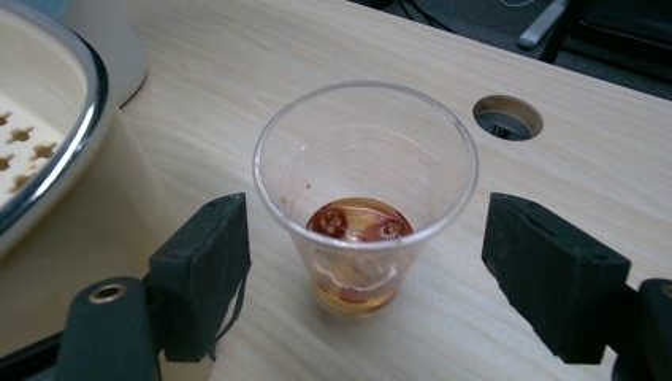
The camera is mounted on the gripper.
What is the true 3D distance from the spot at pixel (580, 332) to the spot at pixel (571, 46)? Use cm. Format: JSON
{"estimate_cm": 155.1}
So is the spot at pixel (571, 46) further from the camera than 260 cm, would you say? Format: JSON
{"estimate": false}
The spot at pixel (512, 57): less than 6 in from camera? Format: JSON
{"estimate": false}
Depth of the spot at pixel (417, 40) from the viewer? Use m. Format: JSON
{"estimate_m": 0.316}
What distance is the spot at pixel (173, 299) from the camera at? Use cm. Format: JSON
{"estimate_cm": 6.4}
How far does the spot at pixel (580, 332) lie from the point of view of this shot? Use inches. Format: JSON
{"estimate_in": 2.6}
